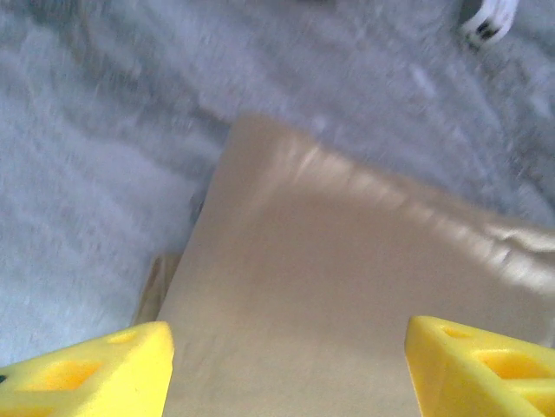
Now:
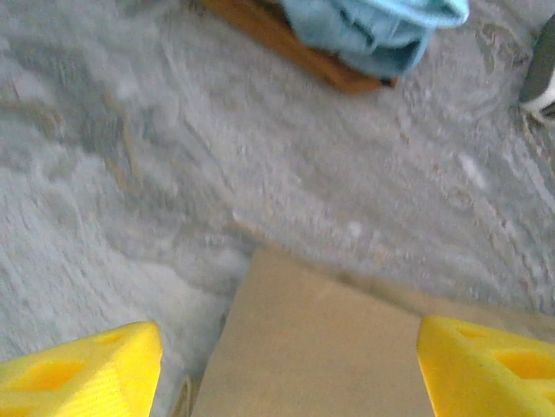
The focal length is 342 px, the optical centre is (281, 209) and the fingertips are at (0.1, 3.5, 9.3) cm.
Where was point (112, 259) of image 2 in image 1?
[70, 135]
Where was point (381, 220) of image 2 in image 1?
[343, 117]
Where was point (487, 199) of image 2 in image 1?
[436, 107]
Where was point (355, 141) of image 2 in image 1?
[316, 43]
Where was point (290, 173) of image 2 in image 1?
[254, 66]
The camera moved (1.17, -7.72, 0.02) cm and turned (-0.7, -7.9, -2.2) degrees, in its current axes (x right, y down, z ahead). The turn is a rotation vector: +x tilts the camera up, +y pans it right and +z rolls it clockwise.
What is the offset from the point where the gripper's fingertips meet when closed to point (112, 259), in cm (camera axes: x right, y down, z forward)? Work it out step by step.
Match in image 1: (70, 135)
Lens distortion: small
Corrected for the turn = (70, 135) rotated by (0.7, 7.9, 2.2) degrees = (133, 129)
Shift in y = 129 − 259 = -130 px
Pixels from centre = 129 − 209 = -80 px
Depth = (focal length × move down − pixels from centre × move ahead) ÷ shift = (342 × (-7.72) − (-80) × 0.02) ÷ (-130) = (-2640.24 − (-1.6)) ÷ (-130) = -2638.64 ÷ (-130) = 20.3 cm
Right of the camera ≈ -10.2 cm
Down from the camera ≈ 3.0 cm
From the fingertips = (right, down, depth) − fingertips = (-10.2, 3.0, 20.3) − (0.1, 3.5, 9.3) = (-10.3, -0.5, 11.0) cm
Would the fingertips close on that exact spot? no
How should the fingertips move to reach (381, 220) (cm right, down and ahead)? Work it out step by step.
Match in image 1: (343, 117)
Lens distortion: small
Corrected for the turn = (343, 117) rotated by (0.7, 7.9, 2.2) degrees = (397, 113)
Shift in y = 113 − 220 = -107 px
Pixels from centre = 113 − 209 = -96 px
Depth = (focal length × move down − pixels from centre × move ahead) ÷ shift = (342 × (-7.72) − (-96) × 0.02) ÷ (-107) = (-2640.24 − (-1.92)) ÷ (-107) = -2638.32 ÷ (-107) = 24.7 cm
Right of the camera = (x − centre x) × depth ÷ focal length = (381 − 281) × 24.7 ÷ 342 = 7.2 cm
Down from the camera = (y − centre y) × depth ÷ focal length = (220 − 209) × 24.7 ÷ 342 = 0.8 cm
From the fingertips = (right, down, depth) − fingertips = (7.2, 0.8, 24.7) − (0.1, 3.5, 9.3) = (7.1, -2.7, 15.4) cm
Would the fingertips close on that exact spot? no
